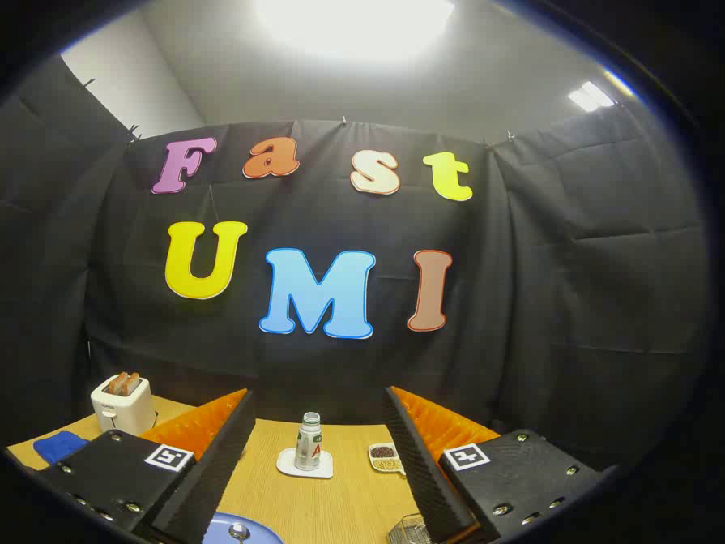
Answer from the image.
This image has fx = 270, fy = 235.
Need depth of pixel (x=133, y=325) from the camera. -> 69.8cm
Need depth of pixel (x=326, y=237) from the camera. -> 85.4cm
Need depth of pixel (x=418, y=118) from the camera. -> 176.2cm
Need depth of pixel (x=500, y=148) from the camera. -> 96.5cm
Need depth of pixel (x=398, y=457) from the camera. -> 55.5cm
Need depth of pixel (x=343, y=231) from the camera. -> 86.4cm
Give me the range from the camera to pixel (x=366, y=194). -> 89.6cm
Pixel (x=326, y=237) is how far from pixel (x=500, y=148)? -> 92.2cm
